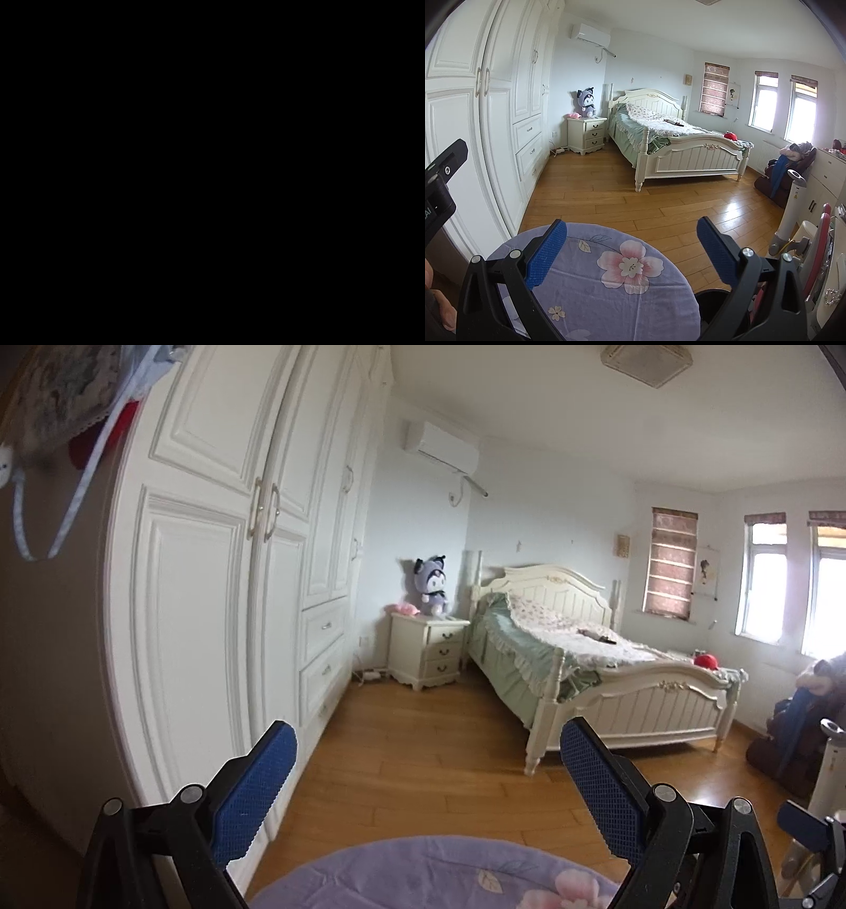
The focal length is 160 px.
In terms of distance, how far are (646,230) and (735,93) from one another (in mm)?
3854

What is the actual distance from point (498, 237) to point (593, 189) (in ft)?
3.782

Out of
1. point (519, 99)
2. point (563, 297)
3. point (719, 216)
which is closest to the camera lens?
point (563, 297)

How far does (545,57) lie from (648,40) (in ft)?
8.447

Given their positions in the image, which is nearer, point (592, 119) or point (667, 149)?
point (667, 149)

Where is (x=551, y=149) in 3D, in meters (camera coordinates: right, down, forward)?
(-1.346, -0.433, 2.492)

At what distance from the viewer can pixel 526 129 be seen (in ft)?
4.047

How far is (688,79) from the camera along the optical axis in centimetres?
335.5

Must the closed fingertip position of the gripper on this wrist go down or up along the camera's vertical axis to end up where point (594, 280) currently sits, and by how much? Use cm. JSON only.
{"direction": "down", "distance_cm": 22.5}

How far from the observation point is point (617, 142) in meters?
2.592

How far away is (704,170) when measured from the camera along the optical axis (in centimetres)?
198.8

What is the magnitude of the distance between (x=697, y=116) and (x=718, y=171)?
7.109 feet

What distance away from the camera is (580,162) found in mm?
2349

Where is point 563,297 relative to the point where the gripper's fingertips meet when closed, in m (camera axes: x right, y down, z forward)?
(-0.157, 0.248, 0.138)

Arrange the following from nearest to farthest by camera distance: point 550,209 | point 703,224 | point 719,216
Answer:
point 703,224 → point 550,209 → point 719,216

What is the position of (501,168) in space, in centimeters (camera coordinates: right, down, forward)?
(-80.7, -3.8, 76.9)

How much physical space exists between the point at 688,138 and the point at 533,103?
5.587 ft

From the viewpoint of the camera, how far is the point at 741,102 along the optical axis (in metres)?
2.943

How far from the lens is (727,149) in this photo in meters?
1.956

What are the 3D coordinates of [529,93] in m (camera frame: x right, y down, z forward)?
(-0.945, -0.761, 1.143)

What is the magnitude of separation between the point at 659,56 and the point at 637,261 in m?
3.967

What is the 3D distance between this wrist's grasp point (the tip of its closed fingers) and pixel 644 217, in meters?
1.318

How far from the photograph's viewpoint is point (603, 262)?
38.2 cm

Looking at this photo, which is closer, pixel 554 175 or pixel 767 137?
pixel 554 175

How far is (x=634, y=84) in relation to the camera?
3.141 meters

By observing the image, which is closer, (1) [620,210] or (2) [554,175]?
(1) [620,210]

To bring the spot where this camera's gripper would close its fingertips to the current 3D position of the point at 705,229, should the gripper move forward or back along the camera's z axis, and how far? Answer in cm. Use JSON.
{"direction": "back", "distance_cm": 3.2}
